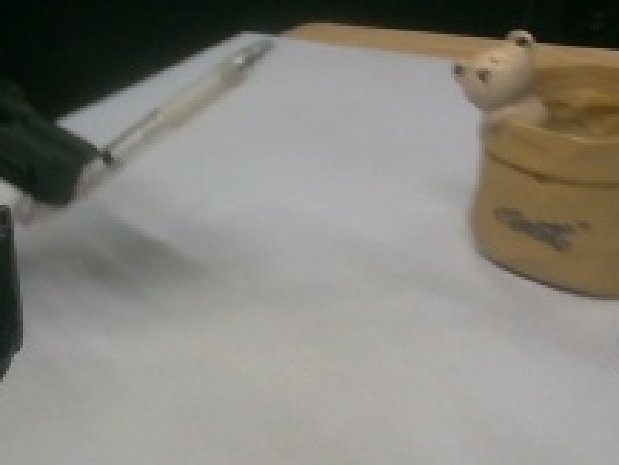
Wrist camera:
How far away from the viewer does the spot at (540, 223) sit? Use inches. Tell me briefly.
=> Looking through the camera, the spot at (540, 223) is about 10.3 inches away.
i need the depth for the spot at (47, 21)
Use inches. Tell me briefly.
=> The range from the camera to the spot at (47, 21) is 40.8 inches.
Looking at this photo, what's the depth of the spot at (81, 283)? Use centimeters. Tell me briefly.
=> From the viewpoint of this photo, the spot at (81, 283) is 34.7 centimeters away.
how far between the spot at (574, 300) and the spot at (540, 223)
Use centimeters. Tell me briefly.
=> Taking depth into account, the spot at (574, 300) and the spot at (540, 223) are 3.8 centimeters apart.
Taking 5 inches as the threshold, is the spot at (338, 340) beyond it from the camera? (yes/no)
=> Yes.
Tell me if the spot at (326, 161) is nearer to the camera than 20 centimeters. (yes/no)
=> No.
